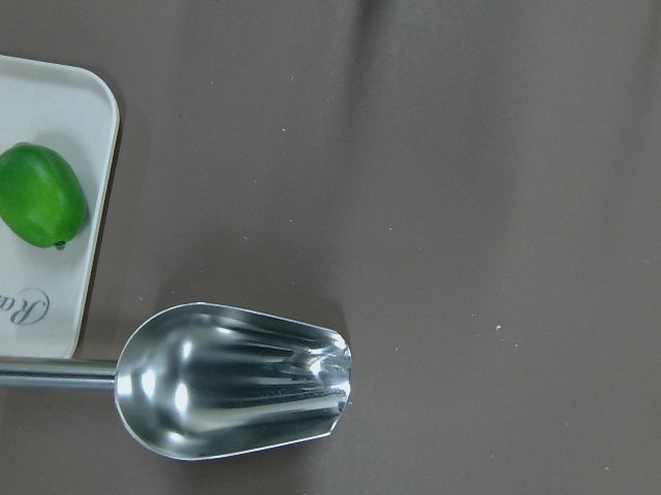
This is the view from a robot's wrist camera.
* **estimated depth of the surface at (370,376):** 329 mm.
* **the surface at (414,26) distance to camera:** 333 mm.
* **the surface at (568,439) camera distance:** 323 mm.
